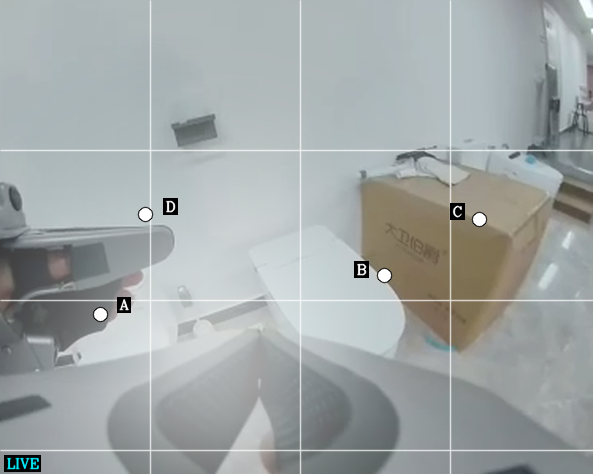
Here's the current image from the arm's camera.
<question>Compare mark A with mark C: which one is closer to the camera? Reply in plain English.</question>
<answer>The closer one is mark A.</answer>
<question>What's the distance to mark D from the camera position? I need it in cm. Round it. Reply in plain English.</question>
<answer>Maybe 94 centimeters.</answer>
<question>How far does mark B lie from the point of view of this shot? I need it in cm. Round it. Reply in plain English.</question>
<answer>Looks like 145 centimeters.</answer>
